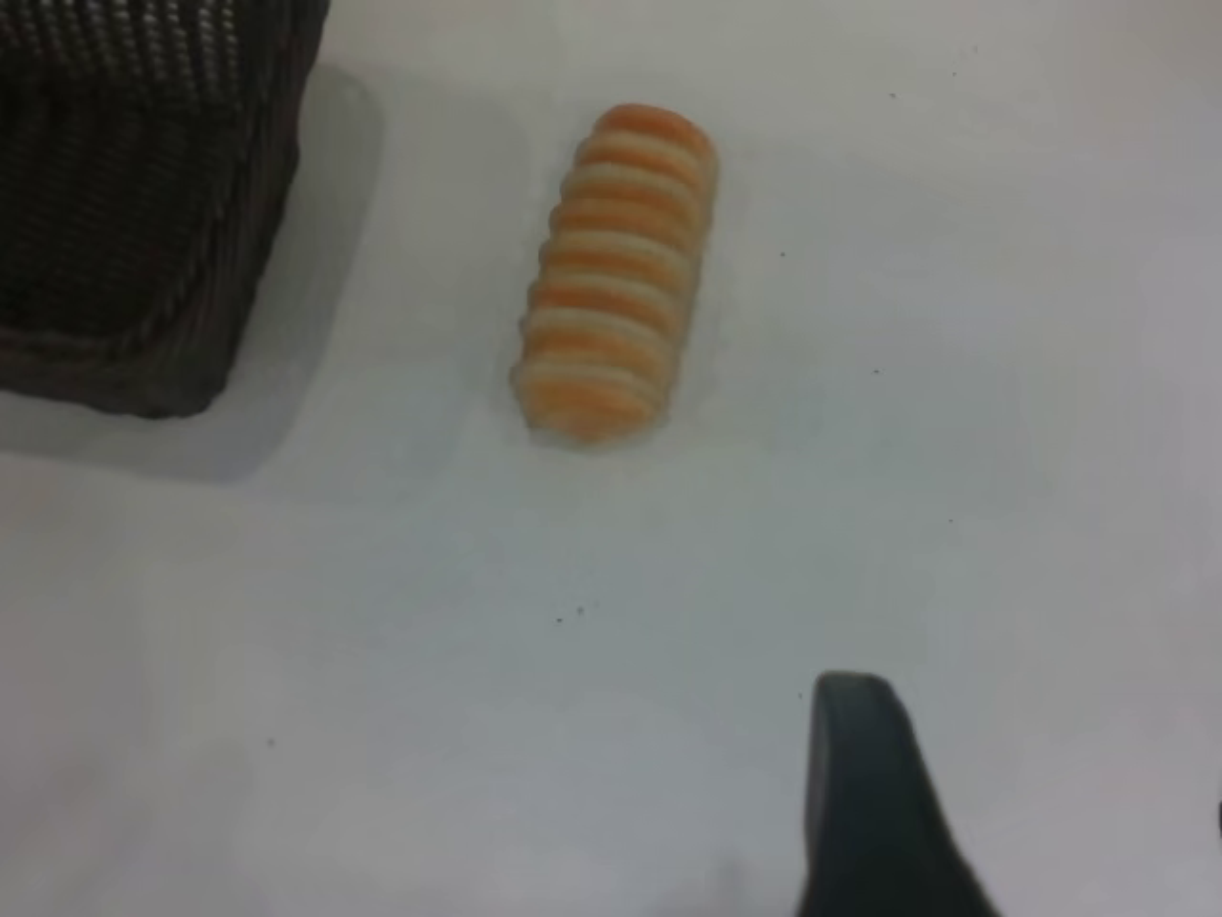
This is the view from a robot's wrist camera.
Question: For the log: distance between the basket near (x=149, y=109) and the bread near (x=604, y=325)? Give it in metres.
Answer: 0.23 metres

